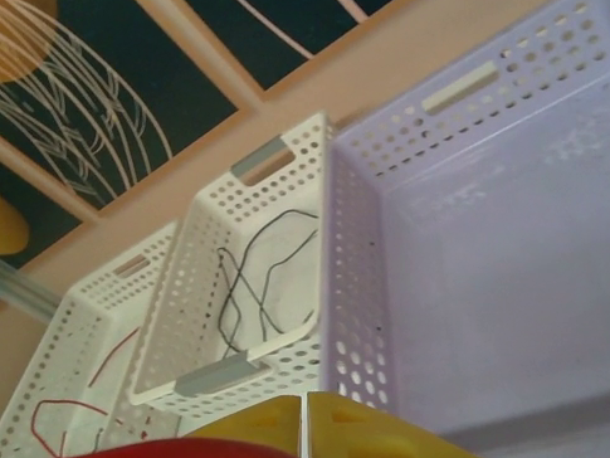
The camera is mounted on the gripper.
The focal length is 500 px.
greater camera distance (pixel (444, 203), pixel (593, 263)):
Pixel (444, 203)
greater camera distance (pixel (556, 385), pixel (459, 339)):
Pixel (459, 339)
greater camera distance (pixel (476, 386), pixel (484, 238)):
Pixel (484, 238)
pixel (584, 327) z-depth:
299 millimeters
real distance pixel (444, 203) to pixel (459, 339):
141 millimeters
